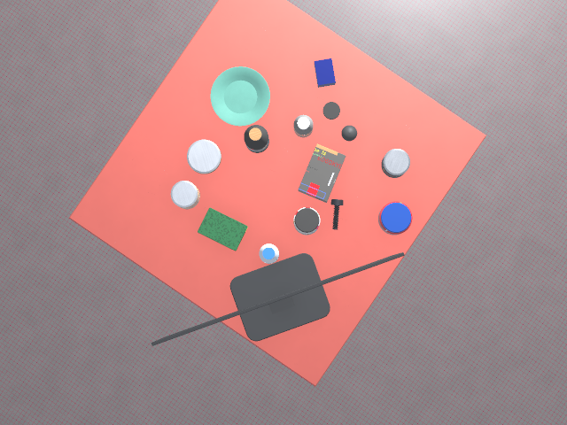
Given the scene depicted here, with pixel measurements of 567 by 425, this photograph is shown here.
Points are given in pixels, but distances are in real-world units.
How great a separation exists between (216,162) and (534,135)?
4.058 ft

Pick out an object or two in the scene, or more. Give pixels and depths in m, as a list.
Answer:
- can [185,195]: 4.658 m

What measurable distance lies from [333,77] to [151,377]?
1.276 m

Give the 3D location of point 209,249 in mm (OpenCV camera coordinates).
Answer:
(-185, 92, 4775)

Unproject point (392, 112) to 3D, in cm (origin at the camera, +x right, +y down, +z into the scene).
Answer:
(27.2, -25.2, 478.3)

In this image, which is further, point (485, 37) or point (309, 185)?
point (485, 37)

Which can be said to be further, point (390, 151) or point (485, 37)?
point (485, 37)

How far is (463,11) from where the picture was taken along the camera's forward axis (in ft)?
18.381

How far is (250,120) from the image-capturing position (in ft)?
15.640

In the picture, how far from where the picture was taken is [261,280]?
4761mm

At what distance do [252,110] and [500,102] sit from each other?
1083 mm

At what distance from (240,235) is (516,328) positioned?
1.171 m

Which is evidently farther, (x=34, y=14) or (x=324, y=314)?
(x=34, y=14)

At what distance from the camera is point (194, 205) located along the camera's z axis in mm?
4742

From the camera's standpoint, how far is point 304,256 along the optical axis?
476.2 cm

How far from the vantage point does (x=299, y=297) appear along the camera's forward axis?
475.9 centimetres

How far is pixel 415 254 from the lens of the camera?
5.578 meters

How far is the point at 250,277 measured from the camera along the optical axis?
476.1 cm
